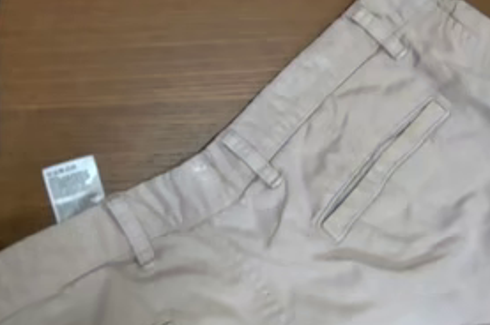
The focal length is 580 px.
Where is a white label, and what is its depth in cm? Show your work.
Location: (75, 186)
Edge pixels: (66, 162), (82, 211)
Apparent span = √((82 − 66)² + (211 − 162)²) = 52 px
Actual span ≈ 3.6 cm
Distance from the camera = focal length × actual span / apparent span = 580 × 3.6 / 52 = 40.2 cm
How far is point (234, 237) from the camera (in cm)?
41.6
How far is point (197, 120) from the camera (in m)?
0.425
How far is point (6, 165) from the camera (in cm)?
40.1
